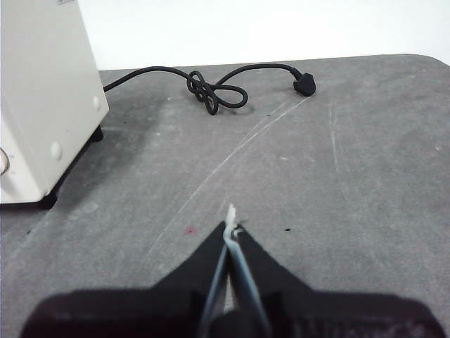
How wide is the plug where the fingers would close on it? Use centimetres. 3.5
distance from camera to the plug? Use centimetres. 51.6
